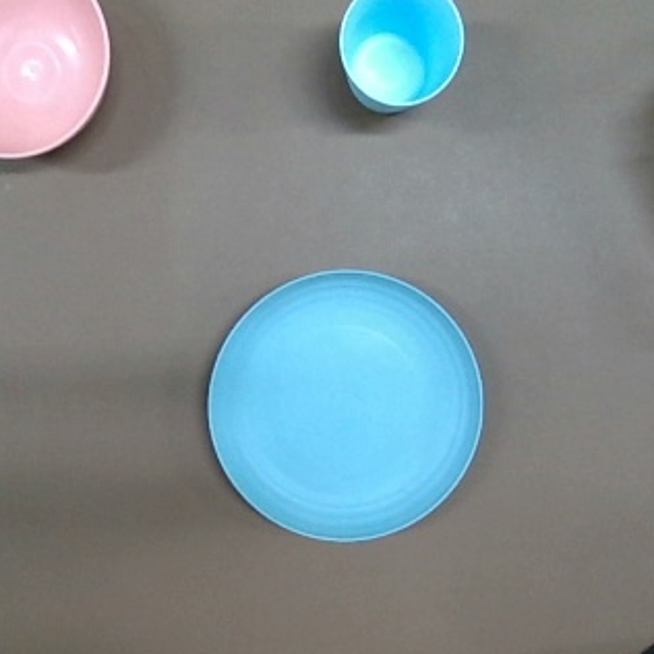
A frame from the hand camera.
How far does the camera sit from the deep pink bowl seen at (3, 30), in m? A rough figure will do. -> Approximately 0.54 m.
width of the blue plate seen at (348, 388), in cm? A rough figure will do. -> I'd say 20 cm.
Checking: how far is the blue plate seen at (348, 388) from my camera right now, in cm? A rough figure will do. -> About 60 cm from the camera.
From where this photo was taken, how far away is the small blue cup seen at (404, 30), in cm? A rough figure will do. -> Roughly 54 cm.
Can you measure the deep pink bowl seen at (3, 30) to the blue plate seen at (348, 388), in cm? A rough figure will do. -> ~35 cm
